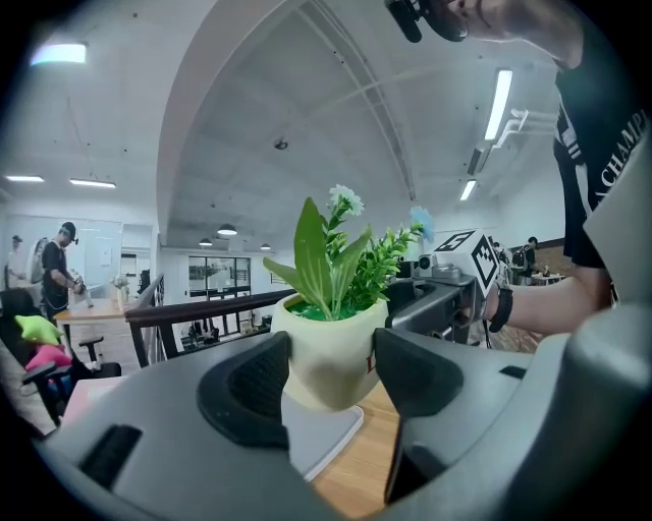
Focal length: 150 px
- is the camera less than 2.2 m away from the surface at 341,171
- nope
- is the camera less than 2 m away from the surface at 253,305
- yep
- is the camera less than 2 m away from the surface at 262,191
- nope
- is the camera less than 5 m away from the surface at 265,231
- nope
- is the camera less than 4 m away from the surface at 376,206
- nope
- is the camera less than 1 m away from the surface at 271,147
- nope
